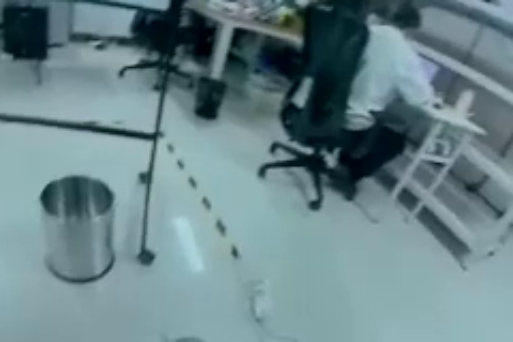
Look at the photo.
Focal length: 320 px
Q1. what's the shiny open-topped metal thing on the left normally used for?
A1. it's normally used for throwing away trash.

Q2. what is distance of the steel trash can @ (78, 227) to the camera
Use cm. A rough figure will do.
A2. about 91 cm

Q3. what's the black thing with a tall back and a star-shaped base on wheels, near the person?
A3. it's an office chair.

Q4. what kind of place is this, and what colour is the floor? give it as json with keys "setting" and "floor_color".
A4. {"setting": "office or lab workspace", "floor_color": "white"}

